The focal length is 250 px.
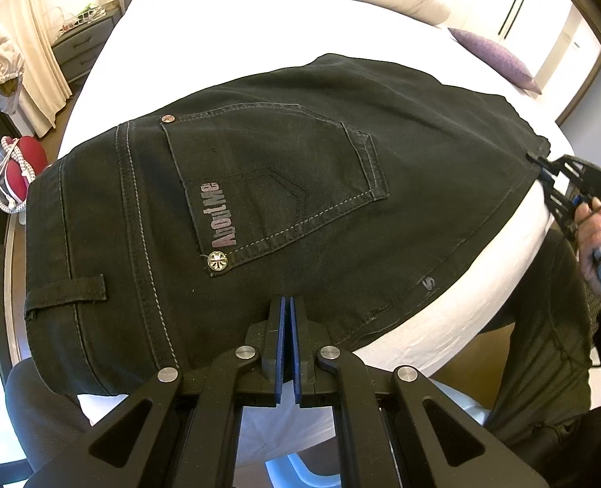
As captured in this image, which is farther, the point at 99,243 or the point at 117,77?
the point at 117,77

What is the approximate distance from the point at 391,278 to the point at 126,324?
0.529 feet

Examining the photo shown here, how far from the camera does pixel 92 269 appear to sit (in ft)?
0.369

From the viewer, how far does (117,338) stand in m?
0.100

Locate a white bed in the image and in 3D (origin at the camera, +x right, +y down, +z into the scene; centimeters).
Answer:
(212, 41), at (-12.9, -31.5, 27.0)

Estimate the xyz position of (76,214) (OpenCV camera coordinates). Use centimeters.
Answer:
(-15.1, -2.0, 11.6)

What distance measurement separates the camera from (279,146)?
16.9 centimetres

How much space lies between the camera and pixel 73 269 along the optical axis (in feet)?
0.347

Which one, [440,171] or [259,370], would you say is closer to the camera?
[259,370]

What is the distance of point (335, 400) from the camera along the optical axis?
0.061m

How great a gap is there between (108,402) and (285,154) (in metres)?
0.197

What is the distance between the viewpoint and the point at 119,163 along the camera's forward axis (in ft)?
0.459

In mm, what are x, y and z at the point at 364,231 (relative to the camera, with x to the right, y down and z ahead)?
(42, -8, 157)

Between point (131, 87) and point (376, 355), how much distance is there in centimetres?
36.7

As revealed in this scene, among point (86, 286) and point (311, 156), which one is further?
point (311, 156)

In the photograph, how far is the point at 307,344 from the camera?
0.081 m

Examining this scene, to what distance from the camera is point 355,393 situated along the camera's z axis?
5.5cm

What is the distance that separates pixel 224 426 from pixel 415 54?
2.003 ft

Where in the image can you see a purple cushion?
(490, 55)

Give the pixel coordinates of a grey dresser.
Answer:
(79,45)
